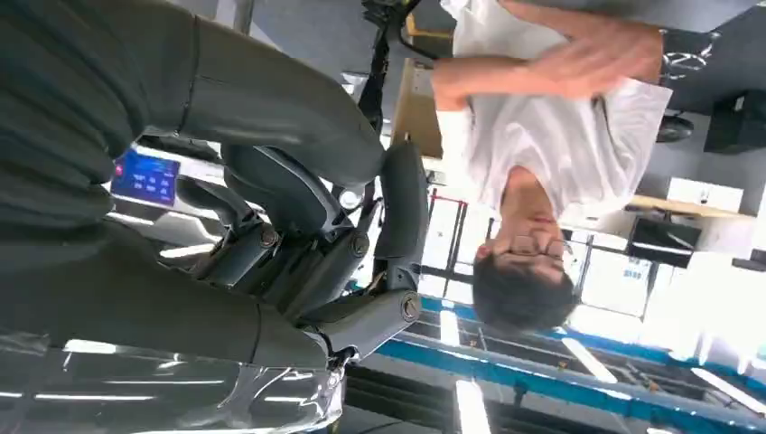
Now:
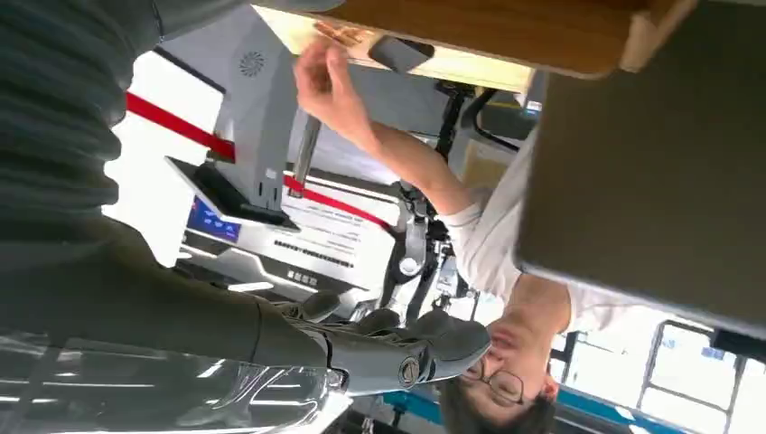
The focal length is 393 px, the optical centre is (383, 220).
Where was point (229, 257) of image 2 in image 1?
[168, 222]
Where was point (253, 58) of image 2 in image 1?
out of view
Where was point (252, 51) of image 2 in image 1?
out of view
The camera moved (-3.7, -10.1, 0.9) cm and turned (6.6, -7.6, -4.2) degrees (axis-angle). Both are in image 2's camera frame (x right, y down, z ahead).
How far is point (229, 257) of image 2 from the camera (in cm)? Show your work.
Match in image 1: (168, 222)
Lens distortion: small
With the camera's turn undone = (168, 222) rotated by (-6.6, 7.6, 4.2) degrees = (229, 253)
Parallax in y = 253 − 257 = -4 px, too small to triangulate
Depth ≈ 832.2 cm
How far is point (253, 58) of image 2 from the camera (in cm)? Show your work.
Match in image 1: out of view, so can't triangulate
Depth ≈ 136.1 cm
